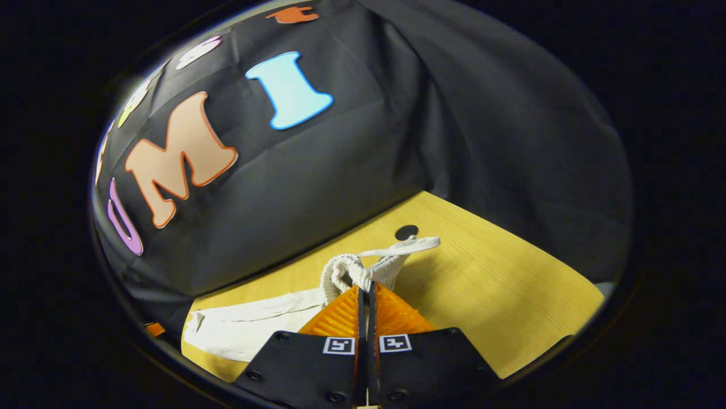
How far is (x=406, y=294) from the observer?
0.688 feet

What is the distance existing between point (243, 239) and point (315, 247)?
7.29 inches

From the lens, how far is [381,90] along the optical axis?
1.150 feet

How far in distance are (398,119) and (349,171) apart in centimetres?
19.2

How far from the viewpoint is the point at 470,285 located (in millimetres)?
175

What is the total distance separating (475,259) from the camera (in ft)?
0.67

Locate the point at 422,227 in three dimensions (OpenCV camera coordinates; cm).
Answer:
(10.3, 3.7, 30.8)

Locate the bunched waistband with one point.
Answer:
[349, 270]

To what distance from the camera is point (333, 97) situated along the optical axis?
0.32 meters

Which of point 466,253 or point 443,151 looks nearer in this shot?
point 466,253

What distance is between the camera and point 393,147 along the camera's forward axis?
0.40m

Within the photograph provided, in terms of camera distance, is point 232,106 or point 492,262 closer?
point 492,262

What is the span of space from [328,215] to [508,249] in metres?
0.35

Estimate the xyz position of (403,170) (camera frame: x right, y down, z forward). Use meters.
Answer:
(0.095, -0.105, 0.423)

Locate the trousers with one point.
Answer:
(249, 329)

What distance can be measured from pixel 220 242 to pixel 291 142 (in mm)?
335

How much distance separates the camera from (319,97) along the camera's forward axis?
0.31 meters

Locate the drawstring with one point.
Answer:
[408, 245]

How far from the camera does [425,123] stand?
41.4 centimetres

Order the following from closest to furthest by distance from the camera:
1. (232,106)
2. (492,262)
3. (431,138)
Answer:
(492,262)
(232,106)
(431,138)
